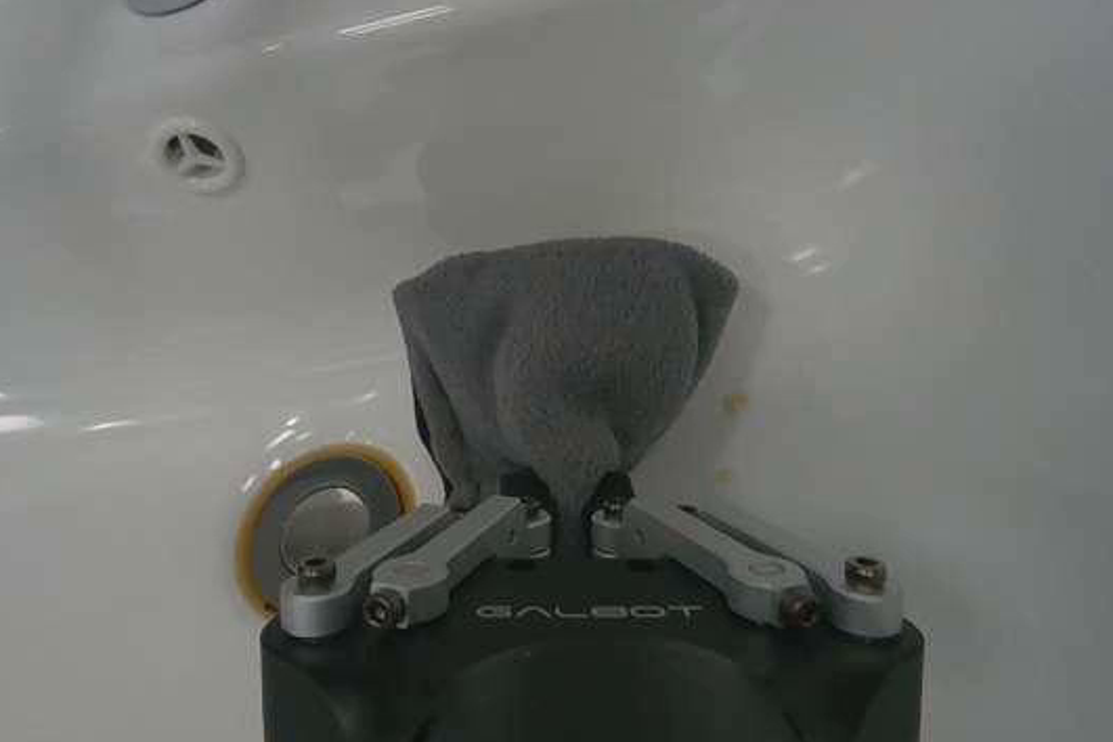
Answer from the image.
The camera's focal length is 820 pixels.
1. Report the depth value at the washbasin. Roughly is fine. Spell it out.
twenty-one centimetres
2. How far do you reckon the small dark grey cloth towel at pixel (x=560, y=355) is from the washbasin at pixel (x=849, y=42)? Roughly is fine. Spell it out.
eleven centimetres
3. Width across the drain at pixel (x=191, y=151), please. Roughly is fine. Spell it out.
three centimetres
